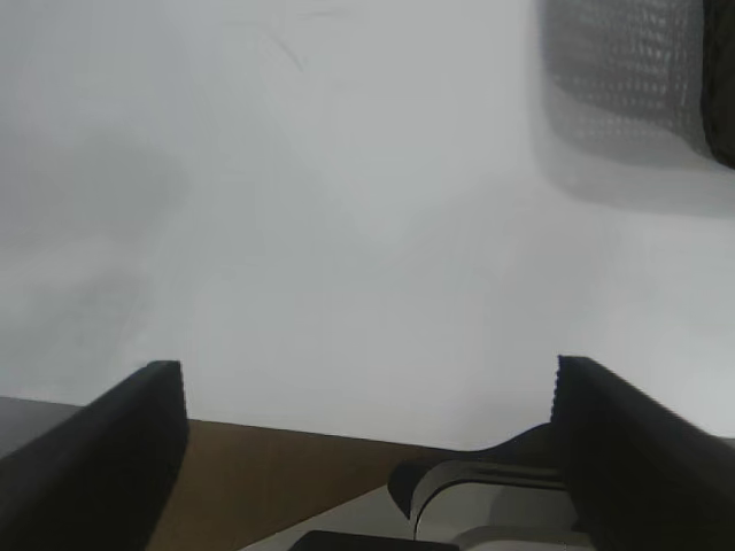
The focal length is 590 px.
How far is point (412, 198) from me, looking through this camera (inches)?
11.2 in.
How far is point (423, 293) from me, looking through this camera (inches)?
11.1 in.
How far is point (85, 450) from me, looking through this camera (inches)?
3.3 in.
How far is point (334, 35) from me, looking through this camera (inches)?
11.4 in.
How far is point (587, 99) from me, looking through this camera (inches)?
11.3 in.
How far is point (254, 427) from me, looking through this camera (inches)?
10.9 in.
